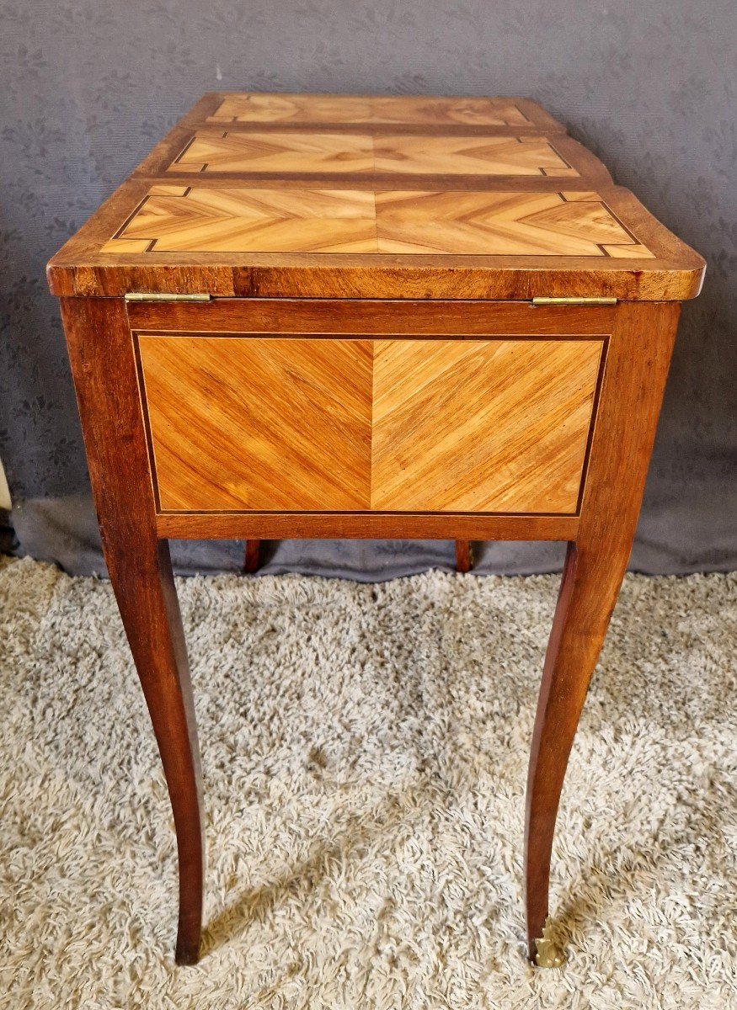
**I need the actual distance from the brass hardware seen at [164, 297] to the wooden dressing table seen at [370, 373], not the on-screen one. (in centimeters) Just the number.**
18.1

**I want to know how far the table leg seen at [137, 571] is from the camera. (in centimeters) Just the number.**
117.1

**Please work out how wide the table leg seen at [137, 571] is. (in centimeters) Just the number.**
5.1

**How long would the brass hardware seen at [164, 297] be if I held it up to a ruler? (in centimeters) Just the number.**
6.9

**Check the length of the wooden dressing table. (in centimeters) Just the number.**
76.9

